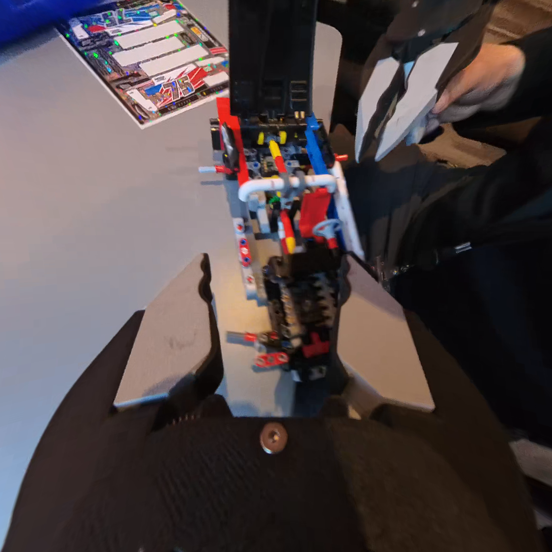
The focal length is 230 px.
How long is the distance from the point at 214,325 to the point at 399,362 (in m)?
0.061

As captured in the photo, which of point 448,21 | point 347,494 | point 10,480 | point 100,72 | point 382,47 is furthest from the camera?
point 100,72

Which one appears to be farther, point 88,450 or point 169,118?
point 169,118

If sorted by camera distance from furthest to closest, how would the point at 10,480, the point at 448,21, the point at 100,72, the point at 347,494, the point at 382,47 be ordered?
the point at 100,72 → the point at 382,47 → the point at 448,21 → the point at 10,480 → the point at 347,494

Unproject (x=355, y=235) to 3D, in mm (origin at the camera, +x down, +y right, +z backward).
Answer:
(-31, 62, -182)

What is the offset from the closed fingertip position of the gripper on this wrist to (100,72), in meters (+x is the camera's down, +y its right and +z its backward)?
(-0.208, -0.192, -0.101)

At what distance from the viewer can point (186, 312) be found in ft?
0.287

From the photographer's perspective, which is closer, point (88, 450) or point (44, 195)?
point (88, 450)

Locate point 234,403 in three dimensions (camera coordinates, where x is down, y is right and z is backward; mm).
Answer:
(97, -32, -175)

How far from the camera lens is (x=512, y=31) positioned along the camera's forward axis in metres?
1.795

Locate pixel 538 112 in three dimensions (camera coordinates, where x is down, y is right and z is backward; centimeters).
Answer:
(-19.1, 30.8, -27.1)

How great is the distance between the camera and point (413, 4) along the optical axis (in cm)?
21.5

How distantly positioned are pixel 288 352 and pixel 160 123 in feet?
0.871

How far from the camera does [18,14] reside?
0.232m

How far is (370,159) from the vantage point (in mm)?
339

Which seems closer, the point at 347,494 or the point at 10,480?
the point at 347,494

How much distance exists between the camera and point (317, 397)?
0.187 meters

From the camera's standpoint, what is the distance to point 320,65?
0.322 metres

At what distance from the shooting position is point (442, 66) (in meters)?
0.187

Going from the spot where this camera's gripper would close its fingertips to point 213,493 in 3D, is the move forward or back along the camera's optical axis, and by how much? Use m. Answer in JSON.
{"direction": "back", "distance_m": 0.110}

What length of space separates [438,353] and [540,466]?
1.367ft

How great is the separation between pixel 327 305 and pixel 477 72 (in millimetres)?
258

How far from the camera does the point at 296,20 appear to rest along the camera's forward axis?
15.9cm

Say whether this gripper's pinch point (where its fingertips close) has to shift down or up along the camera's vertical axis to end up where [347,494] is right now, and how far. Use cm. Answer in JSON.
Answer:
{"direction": "down", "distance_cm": 5.5}

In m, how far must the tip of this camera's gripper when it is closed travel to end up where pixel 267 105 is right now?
0.137

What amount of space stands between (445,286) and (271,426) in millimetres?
297

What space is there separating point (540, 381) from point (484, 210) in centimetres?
16.8
